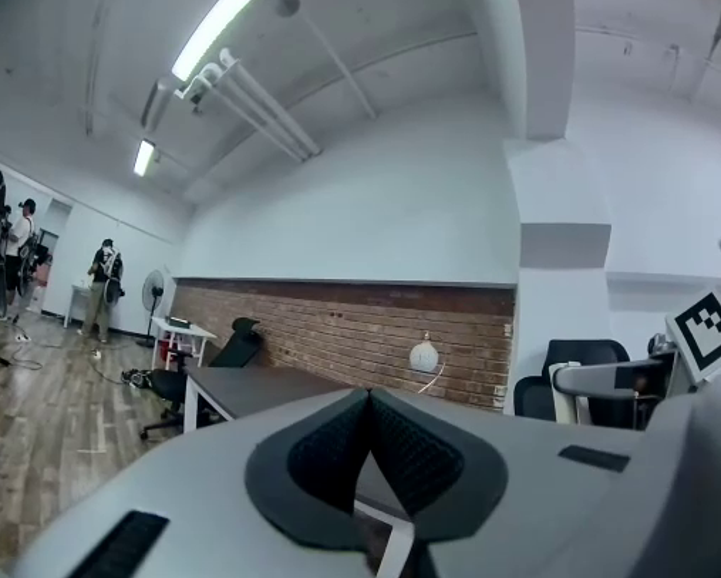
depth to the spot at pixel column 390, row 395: 100 millimetres.
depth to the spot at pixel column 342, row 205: 1587 millimetres.
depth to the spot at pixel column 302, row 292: 1757 millimetres.
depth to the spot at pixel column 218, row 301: 2555 millimetres.
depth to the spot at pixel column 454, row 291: 1150 millimetres.
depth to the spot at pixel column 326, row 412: 86 millimetres.
